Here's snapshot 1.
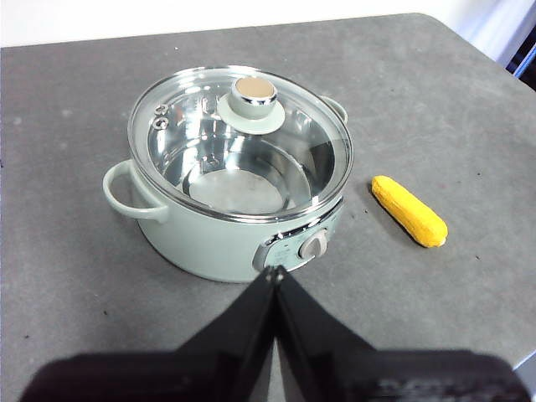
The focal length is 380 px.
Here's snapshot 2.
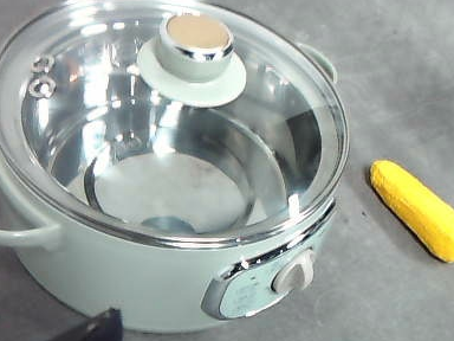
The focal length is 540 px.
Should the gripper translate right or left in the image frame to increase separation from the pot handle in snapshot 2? Left
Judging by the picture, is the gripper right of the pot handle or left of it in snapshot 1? Right
